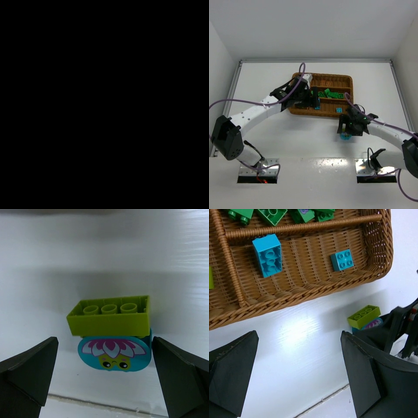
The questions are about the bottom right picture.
1. How far does the arm still need to advance before the fingertips are even with the wicker tray seen at (296, 294) in cm?
10.4 cm.
